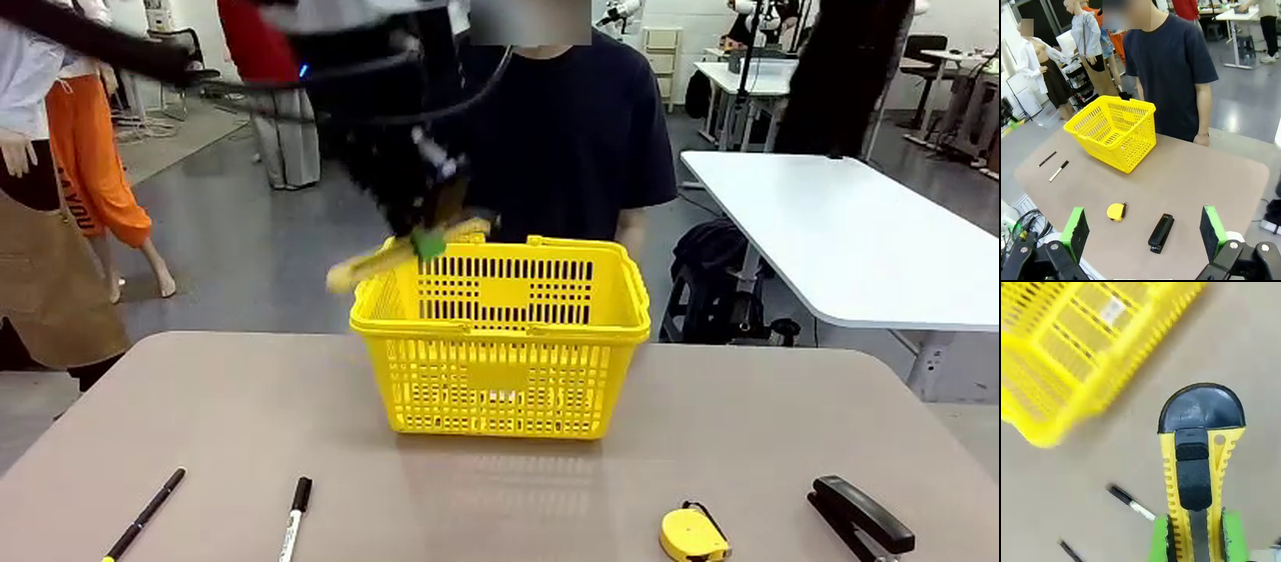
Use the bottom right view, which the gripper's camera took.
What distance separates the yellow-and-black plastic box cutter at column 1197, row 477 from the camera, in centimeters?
Around 13.6 centimeters
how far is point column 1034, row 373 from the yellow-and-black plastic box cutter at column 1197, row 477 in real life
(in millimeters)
Around 439 millimeters
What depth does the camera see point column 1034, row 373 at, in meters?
Around 0.518 meters
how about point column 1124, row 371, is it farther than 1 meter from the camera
Nope
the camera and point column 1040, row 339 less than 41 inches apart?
Yep
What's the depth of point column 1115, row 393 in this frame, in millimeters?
Around 528 millimeters
